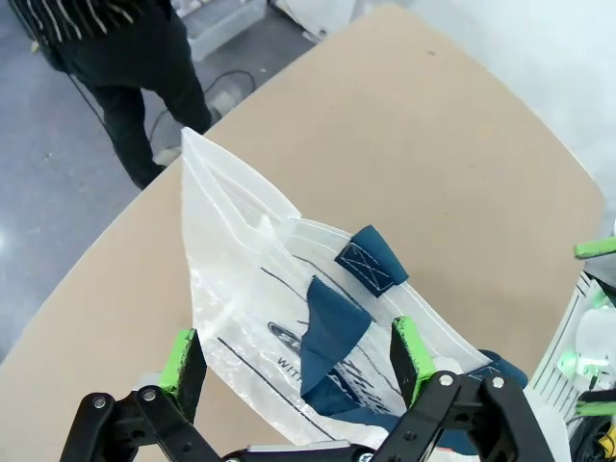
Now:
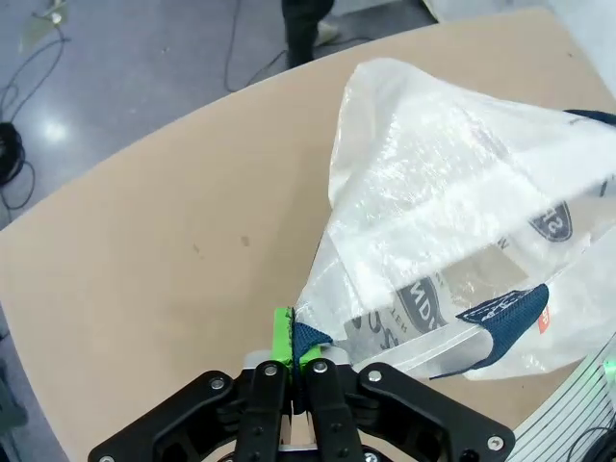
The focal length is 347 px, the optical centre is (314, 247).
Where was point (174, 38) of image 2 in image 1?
[52, 139]
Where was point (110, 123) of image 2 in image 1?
[22, 248]
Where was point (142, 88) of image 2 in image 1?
[39, 202]
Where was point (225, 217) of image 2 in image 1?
hidden
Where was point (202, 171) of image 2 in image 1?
[66, 377]
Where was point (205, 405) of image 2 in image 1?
on the gripper
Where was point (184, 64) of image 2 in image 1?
[68, 165]
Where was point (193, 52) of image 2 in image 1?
[73, 149]
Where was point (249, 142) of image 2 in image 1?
[90, 338]
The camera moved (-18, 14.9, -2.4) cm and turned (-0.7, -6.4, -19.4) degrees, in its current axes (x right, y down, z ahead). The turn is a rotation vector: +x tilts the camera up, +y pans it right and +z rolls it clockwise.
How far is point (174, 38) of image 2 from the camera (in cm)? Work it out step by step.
Same point in image 1: (52, 139)
Lens distortion: too large to triangulate
Depth by eye ~ 149.4 cm
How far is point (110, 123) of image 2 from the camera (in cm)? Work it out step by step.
Same point in image 1: (22, 248)
Lens distortion: too large to triangulate
Depth by eye ~ 140.2 cm
